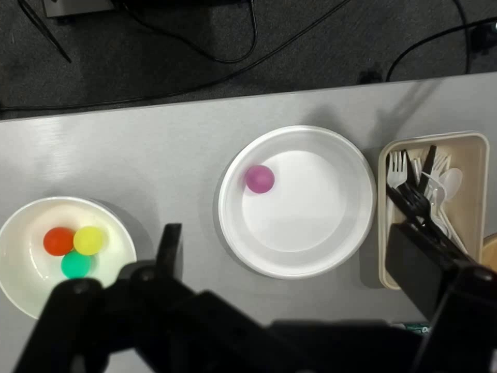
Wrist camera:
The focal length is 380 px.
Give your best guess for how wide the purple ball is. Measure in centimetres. 4.2
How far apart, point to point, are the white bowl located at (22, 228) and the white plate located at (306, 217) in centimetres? 39.7
